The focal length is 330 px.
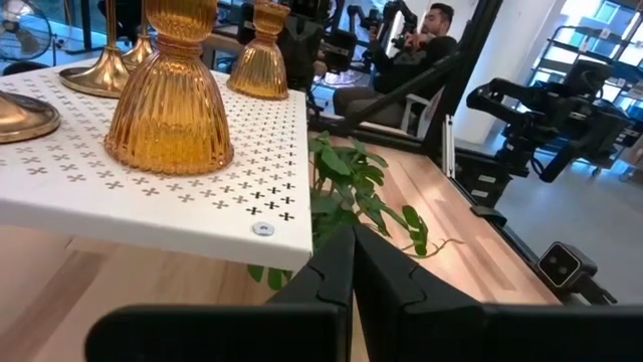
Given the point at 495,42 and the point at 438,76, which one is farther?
the point at 495,42

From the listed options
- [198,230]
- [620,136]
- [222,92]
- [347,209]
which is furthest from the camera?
[620,136]

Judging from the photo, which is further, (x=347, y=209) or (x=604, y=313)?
(x=347, y=209)

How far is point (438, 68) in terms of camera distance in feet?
2.47

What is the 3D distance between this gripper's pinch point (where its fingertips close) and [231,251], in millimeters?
65

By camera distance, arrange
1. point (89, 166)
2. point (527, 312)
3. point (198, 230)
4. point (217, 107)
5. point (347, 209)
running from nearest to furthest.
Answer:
point (527, 312), point (198, 230), point (89, 166), point (217, 107), point (347, 209)

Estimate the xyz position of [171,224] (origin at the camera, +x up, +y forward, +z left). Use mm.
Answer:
(-17, 143, 67)

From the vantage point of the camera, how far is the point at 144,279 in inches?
11.42

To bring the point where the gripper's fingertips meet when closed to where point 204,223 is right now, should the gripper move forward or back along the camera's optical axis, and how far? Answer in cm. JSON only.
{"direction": "forward", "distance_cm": 3.9}

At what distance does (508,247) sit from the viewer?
512mm

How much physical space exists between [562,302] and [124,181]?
0.50 meters

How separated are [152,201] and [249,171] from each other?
0.210 feet

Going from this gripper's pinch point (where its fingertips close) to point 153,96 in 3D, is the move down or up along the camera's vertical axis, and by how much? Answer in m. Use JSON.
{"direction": "up", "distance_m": 0.066}

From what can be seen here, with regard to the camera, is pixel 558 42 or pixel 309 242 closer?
pixel 309 242

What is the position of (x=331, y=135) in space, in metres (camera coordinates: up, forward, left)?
(0.125, 0.815, -0.018)

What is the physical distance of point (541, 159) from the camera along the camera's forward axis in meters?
0.86

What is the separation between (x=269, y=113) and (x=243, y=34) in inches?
9.91

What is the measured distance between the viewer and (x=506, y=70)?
10.899 feet

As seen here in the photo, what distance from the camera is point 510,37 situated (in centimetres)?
320.4

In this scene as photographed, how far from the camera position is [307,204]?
0.18 m

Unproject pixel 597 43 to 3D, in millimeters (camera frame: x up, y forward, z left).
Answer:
(1408, 3208, -2723)

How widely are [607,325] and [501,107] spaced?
3.351 ft

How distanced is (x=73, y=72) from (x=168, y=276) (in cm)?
18.9

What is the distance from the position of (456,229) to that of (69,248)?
19.71 inches

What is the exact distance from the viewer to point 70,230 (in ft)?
0.45

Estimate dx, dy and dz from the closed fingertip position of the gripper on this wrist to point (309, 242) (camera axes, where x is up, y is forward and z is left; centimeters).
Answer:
(-0.8, 4.5, 1.7)

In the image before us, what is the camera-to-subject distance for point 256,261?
5.86 inches
